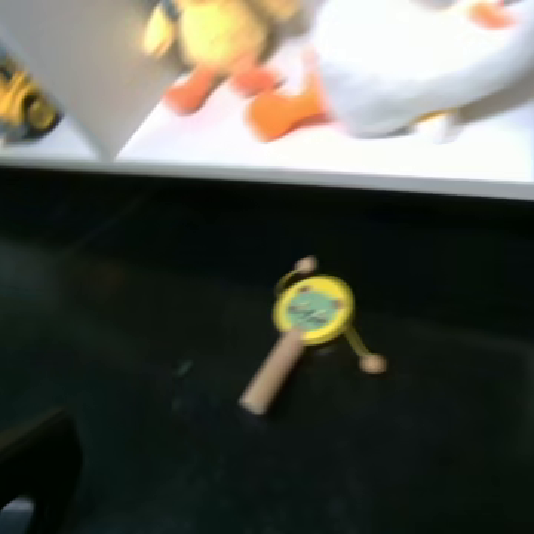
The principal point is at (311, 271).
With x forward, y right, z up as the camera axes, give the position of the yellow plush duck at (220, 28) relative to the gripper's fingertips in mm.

(251, -67, 207)

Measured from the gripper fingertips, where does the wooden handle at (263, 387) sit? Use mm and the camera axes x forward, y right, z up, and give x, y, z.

(200, -30, -41)

